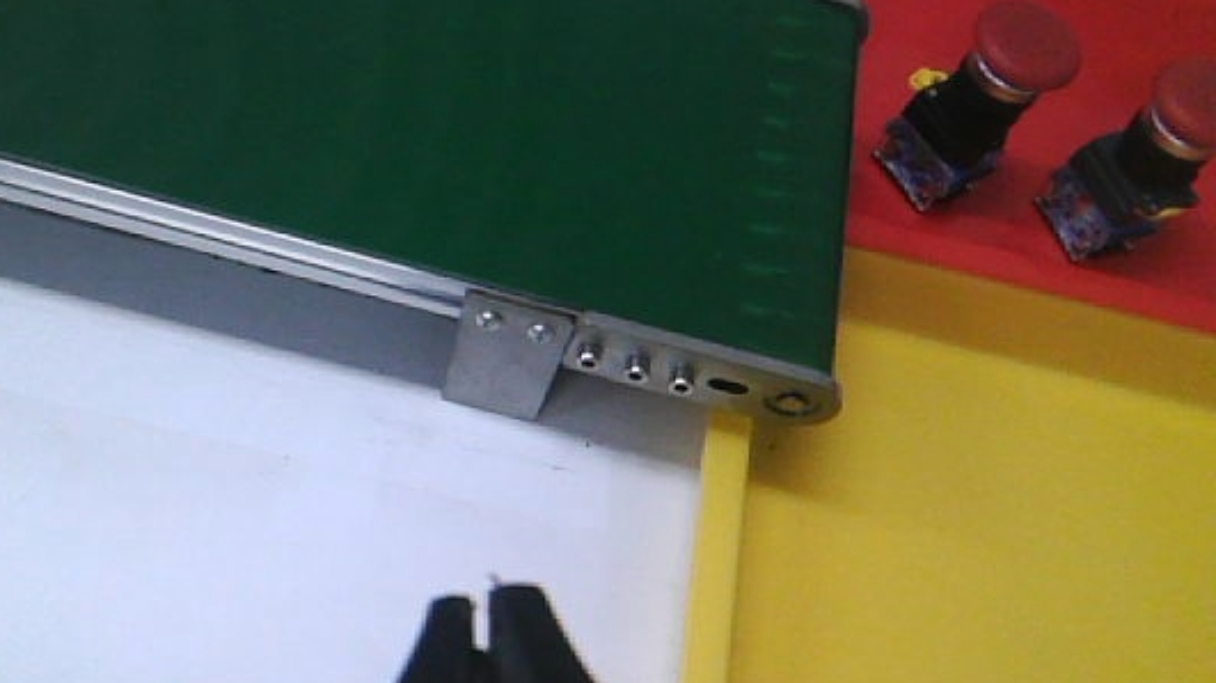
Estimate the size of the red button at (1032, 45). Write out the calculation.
Actual span ≈ 3.6 cm
Edges: (976, 45), (1079, 45)
Span in pixels = 1079 - 976 = 103 px
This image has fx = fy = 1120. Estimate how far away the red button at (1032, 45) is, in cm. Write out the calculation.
Distance = focal length · actual span / span in pixels = 1120 · 3.6 / 103 = 39.1 cm
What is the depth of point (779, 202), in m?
0.353
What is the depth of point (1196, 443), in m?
0.413
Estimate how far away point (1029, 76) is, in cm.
38.4
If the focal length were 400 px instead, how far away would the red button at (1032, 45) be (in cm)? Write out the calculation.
Distance = focal length · actual span / span in pixels = 400 · 3.6 / 103 = 14.0 cm
